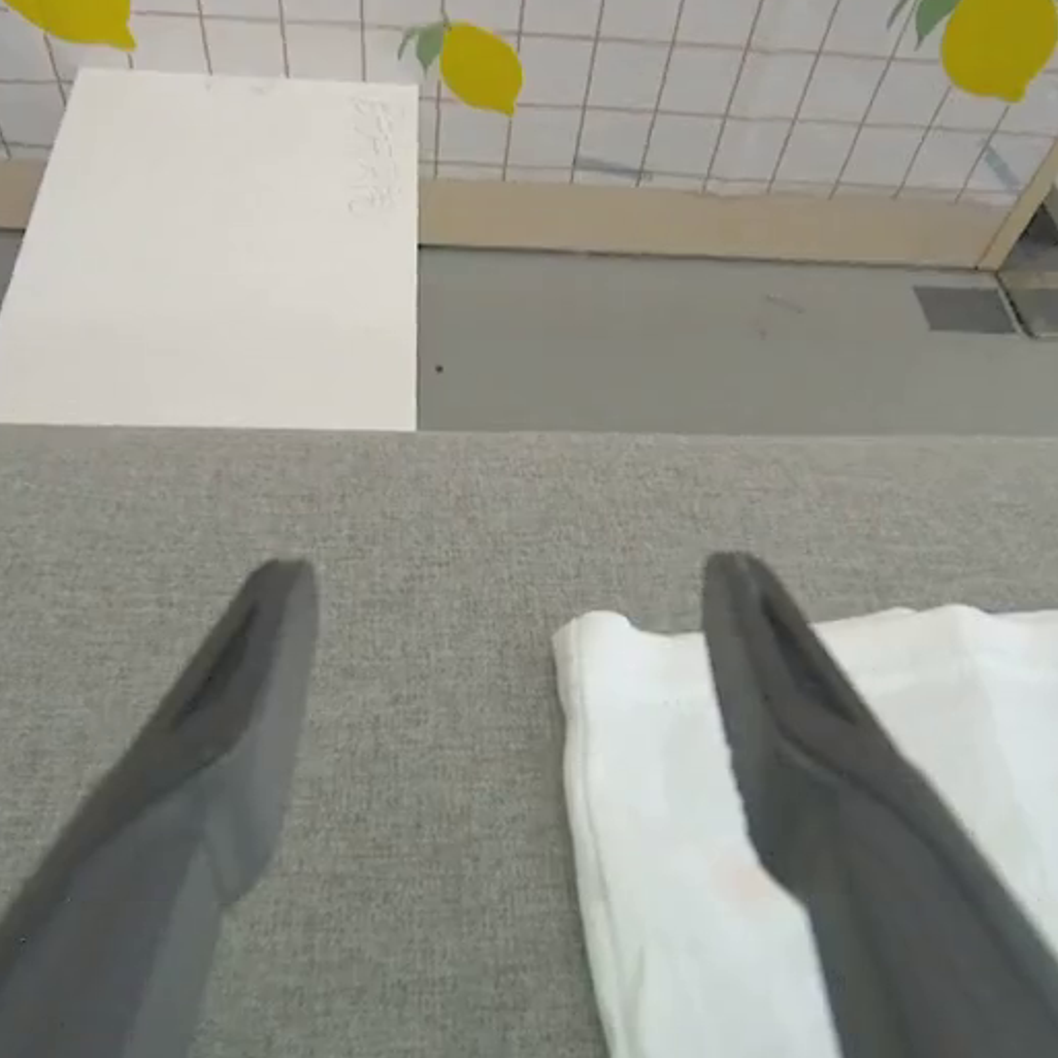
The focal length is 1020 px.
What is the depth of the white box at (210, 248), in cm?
58.0
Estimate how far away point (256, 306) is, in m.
0.56
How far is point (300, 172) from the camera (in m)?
0.62
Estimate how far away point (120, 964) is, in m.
0.07
